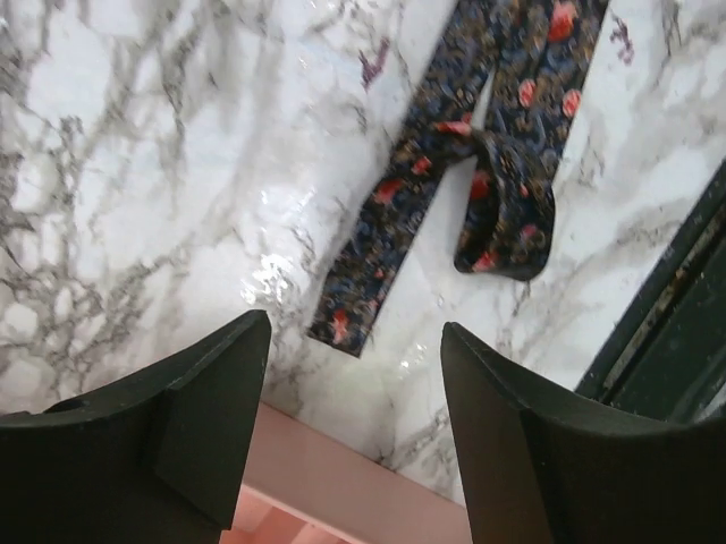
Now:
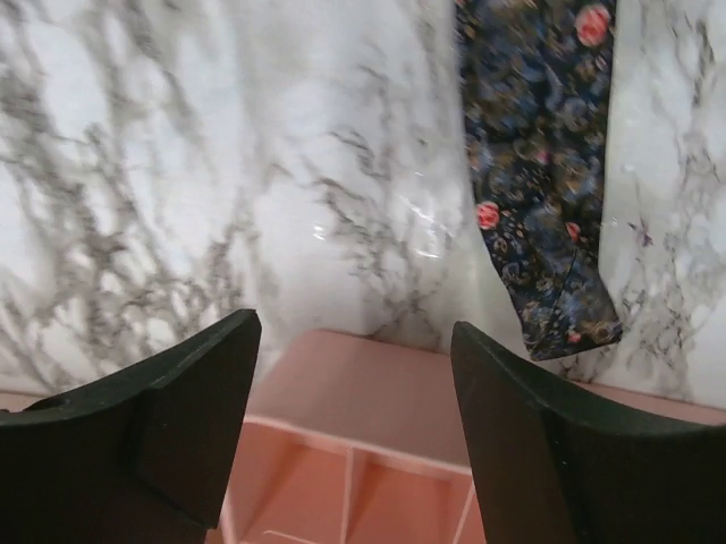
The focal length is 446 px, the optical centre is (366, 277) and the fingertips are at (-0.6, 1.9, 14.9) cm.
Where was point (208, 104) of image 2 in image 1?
[200, 161]
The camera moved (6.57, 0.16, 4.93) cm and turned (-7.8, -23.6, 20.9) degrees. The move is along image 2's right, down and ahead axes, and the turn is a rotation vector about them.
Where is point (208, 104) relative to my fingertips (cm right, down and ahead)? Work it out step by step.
Same point in image 1: (200, 161)
Lens distortion: small
Without the rotation = (200, 161) rotated by (7.8, 23.6, -20.9) degrees = (345, 139)
Parallax in x = 345 − 208 = 137 px
Pixels from centre = 345 − 366 = -21 px
Depth = (focal length × move right − pixels from centre × move ahead) / parallax = (446 × 6.57 − (-21) × 4.93) / 137 = (2930.22 − (-103.53)) / 137 = 3033.75 / 137 = 22.1 cm
Right of the camera = (x − centre x) × depth / focal length = (208 − 366) × 22.1 / 446 = -7.8 cm
Down from the camera = (y − centre y) × depth / focal length = (104 − 277) × 22.1 / 446 = -8.6 cm
Offset = (right, down, depth) − fingertips = (-7.8, -8.6, 22.1) − (-0.6, 1.9, 14.9) = (-7.2, -10.5, 7.2) cm
Between the fingers? no
